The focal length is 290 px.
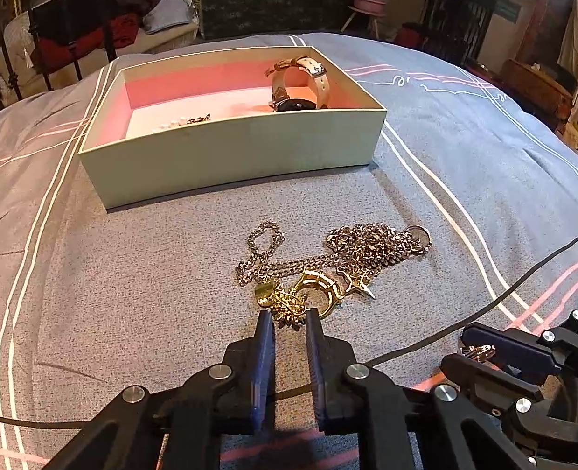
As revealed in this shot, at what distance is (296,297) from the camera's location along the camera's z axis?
13.6 cm

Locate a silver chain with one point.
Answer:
(360, 248)

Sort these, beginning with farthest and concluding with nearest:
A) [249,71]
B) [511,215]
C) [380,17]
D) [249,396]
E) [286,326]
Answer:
[380,17] > [249,71] > [511,215] > [286,326] > [249,396]

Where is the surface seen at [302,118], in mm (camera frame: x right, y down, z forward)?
(8, -70, 162)

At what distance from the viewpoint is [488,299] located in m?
0.137

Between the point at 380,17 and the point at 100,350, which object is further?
the point at 380,17

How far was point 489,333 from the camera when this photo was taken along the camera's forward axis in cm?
11.1

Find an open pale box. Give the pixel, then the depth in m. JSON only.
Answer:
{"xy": [234, 154], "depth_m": 0.169}

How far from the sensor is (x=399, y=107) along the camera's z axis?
0.905ft

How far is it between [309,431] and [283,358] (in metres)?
0.035

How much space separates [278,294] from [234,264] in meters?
0.028

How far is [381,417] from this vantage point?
0.193 feet

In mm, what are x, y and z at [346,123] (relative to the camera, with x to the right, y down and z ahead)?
(37, -73, 174)

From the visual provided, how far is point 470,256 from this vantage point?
15.8cm

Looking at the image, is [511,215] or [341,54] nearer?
[511,215]

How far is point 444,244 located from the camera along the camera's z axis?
0.165 metres

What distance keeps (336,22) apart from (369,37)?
1.210 feet

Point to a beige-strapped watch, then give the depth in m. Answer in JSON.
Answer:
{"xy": [295, 80], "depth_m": 0.281}

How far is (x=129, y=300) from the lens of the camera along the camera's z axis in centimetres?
12.7

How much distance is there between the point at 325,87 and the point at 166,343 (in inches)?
8.41
